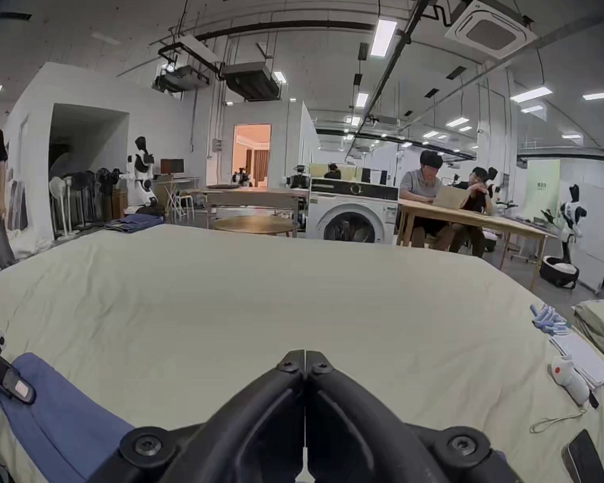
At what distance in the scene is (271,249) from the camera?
83.8 cm

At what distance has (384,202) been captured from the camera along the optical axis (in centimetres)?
139.0

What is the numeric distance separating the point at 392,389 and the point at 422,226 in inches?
74.80

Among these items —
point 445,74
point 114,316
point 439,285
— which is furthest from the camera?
point 445,74

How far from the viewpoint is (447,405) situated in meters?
0.21

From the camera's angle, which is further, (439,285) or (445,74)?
(445,74)

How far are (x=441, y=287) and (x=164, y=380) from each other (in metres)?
0.70

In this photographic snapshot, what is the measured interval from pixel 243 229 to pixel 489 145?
22.174 ft

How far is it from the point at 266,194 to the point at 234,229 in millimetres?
371

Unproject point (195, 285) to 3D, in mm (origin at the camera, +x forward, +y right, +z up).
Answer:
(509, -260, -106)

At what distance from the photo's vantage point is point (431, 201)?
1830 mm

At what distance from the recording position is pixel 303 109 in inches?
228.01

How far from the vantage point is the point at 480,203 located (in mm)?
1901

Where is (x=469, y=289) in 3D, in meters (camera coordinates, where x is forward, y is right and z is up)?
(0.581, 0.530, -0.145)

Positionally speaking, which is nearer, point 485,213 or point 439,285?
point 439,285

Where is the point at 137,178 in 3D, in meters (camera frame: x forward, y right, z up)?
(3.057, -2.715, 1.076)

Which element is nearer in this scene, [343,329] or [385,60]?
[343,329]

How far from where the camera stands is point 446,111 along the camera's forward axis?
6.20 metres

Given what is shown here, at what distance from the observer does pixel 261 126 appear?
6142mm

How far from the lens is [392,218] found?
141.4 centimetres

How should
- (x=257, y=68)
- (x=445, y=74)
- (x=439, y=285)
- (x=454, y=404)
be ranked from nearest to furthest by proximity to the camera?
(x=454, y=404) → (x=439, y=285) → (x=257, y=68) → (x=445, y=74)

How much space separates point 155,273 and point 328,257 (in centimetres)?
55.8

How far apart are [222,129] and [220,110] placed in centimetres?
56.1
